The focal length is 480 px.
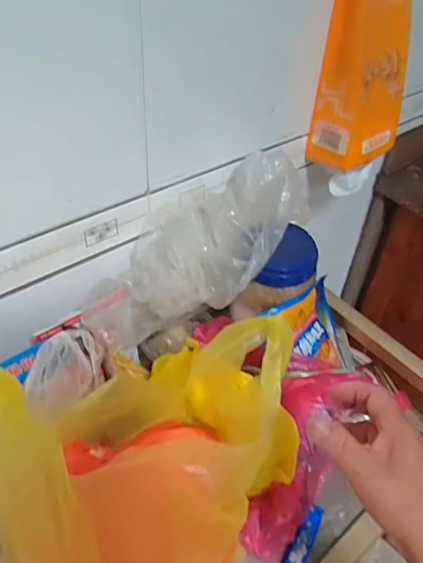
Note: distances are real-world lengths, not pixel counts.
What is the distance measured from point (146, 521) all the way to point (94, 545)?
0.04m

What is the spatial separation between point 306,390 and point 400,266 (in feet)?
2.02

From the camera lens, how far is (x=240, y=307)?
2.155ft

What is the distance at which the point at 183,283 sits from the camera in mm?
592

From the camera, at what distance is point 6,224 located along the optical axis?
0.52 metres

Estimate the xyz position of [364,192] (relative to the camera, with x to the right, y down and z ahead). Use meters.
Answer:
(0.335, -0.196, 1.019)

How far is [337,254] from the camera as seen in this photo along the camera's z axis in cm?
115.9

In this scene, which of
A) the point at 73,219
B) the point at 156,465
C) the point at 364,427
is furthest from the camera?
the point at 73,219

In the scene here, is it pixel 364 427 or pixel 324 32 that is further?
pixel 324 32

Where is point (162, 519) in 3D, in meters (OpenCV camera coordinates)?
(-0.036, 0.176, 0.365)

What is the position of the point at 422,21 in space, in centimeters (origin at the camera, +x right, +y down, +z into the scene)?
(67.5, -83.5, 145.8)

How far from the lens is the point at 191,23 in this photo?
0.64 m

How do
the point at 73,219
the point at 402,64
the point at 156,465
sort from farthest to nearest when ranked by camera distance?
the point at 402,64, the point at 73,219, the point at 156,465

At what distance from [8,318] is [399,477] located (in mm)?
494

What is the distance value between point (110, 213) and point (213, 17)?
309 millimetres

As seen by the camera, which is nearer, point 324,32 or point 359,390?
point 359,390

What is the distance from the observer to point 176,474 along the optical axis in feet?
1.21

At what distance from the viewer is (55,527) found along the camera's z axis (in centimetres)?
32.3

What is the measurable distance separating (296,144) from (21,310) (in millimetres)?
524

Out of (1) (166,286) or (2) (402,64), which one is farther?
(2) (402,64)

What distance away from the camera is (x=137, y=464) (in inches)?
14.21

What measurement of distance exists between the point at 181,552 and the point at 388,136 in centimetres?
66.0

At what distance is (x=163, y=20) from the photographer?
630 millimetres
